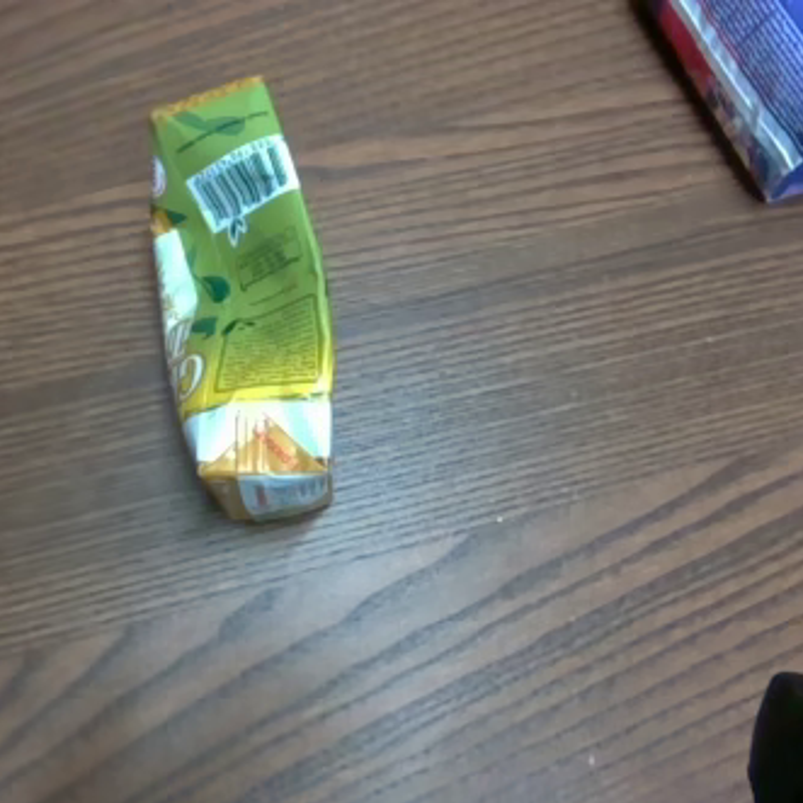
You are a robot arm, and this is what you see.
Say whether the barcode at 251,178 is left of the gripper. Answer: Yes.
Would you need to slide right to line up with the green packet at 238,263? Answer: No.
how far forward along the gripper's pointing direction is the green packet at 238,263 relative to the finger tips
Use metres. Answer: Roughly 0.168 m ahead of the tips.
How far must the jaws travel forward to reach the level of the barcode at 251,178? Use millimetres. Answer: Around 179 mm forward.
